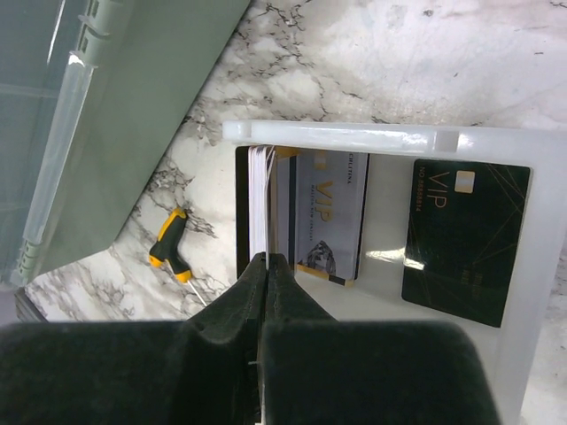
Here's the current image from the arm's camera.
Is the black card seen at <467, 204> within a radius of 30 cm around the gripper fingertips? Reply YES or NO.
YES

